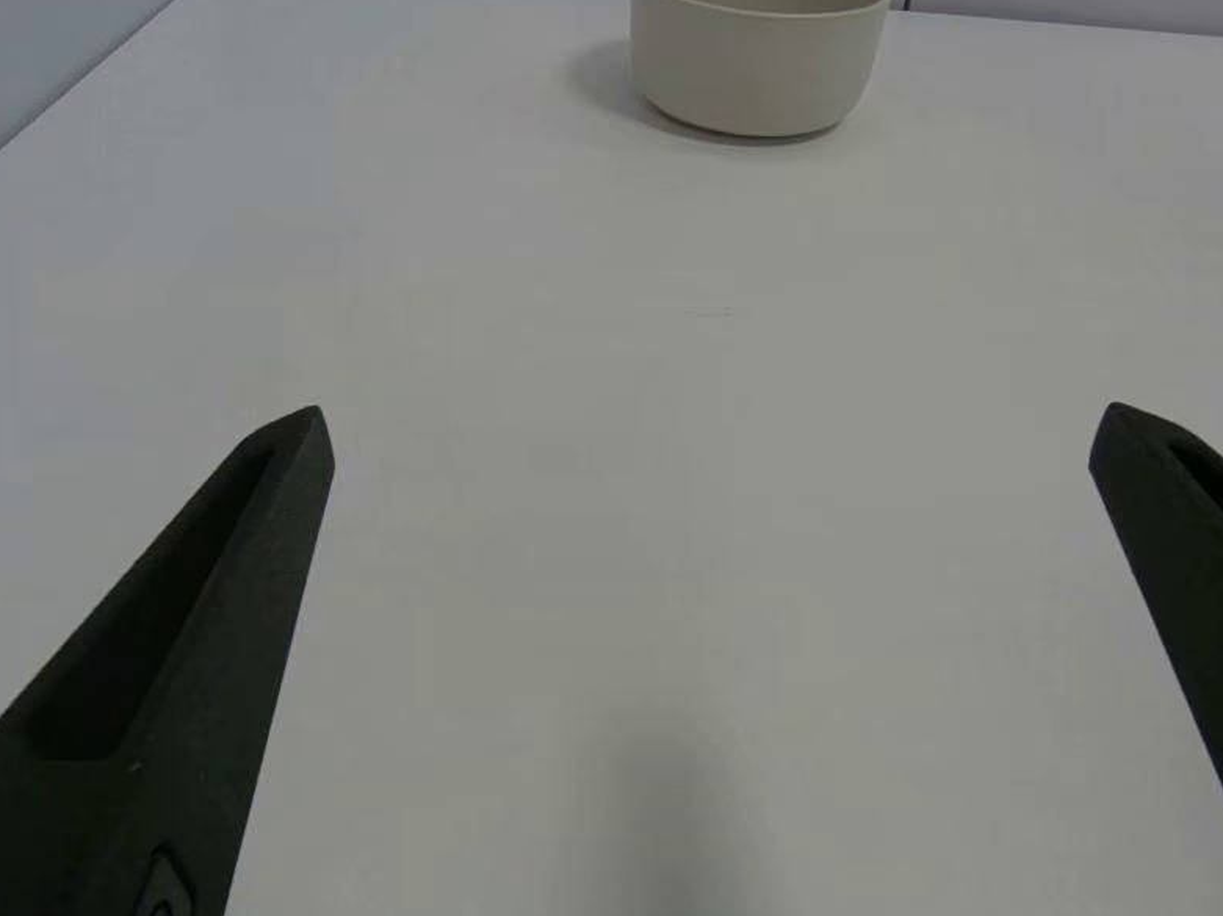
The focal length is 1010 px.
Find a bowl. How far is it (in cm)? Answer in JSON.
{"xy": [760, 35], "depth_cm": 38.8}
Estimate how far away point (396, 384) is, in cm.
29.2
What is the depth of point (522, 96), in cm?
45.6
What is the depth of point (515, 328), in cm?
31.7
